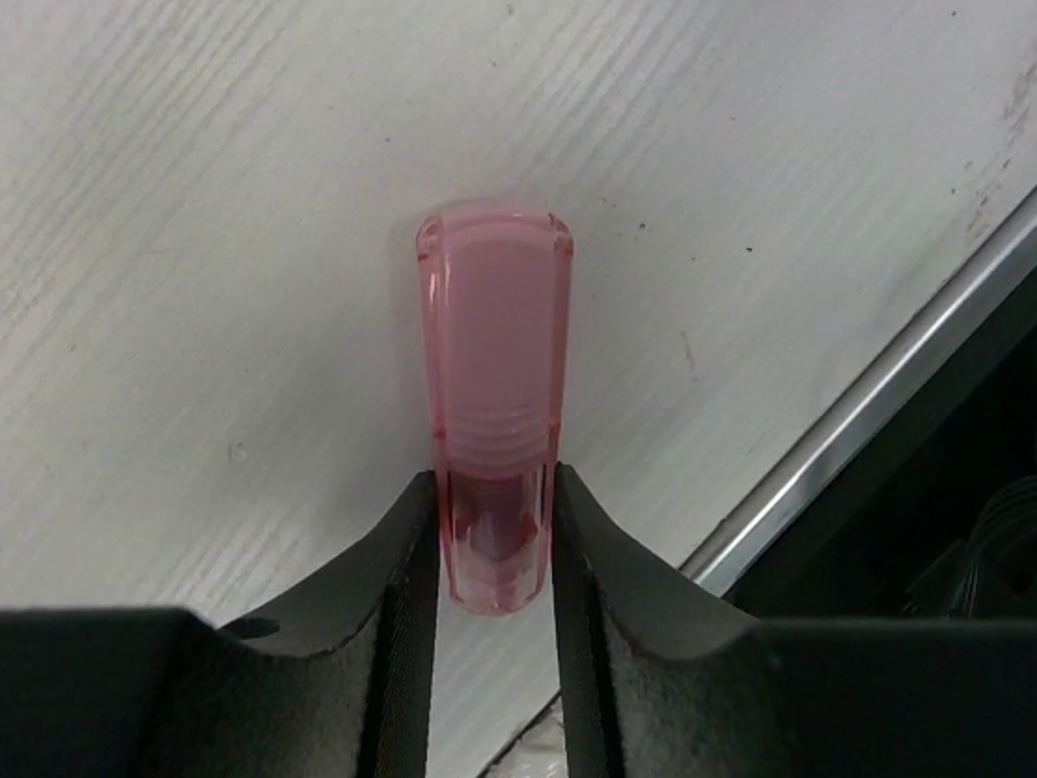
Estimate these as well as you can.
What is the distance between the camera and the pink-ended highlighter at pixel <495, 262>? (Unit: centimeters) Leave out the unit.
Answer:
12.9
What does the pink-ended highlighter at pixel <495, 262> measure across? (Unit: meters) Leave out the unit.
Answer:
0.025
